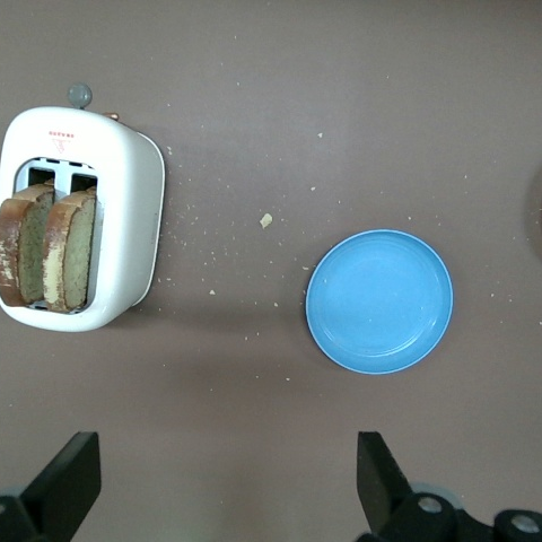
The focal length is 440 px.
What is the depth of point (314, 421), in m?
0.634
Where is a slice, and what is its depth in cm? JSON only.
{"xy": [24, 211], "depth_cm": 36.6}
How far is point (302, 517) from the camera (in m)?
0.658
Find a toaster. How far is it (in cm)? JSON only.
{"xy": [81, 149], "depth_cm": 41.4}
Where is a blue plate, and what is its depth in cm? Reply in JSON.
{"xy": [381, 288], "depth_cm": 60.0}
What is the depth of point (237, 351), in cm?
61.6
